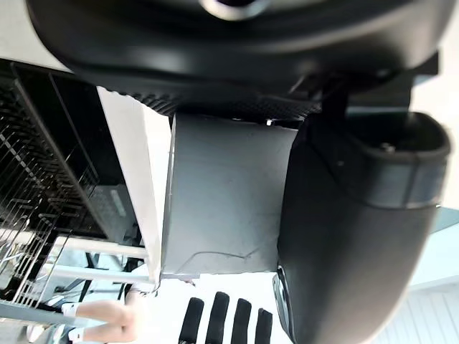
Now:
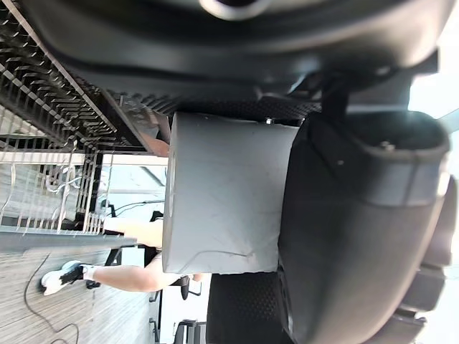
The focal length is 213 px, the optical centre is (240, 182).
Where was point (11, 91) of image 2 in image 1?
out of view
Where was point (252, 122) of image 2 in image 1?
moved
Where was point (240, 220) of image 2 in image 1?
moved
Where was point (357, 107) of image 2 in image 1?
moved
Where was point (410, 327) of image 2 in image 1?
out of view
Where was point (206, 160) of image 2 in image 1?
moved
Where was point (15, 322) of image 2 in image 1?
out of view
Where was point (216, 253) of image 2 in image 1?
moved
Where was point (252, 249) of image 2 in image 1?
moved
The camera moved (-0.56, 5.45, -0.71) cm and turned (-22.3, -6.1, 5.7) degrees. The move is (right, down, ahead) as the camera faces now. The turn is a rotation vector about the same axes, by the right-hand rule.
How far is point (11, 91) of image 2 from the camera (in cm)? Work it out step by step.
Match in image 1: out of view, so can't triangulate
Estimated depth ≈ 39.3 cm
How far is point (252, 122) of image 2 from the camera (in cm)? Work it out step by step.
Match in image 1: it moved, so can't triangulate
Estimated depth ≈ 7.7 cm
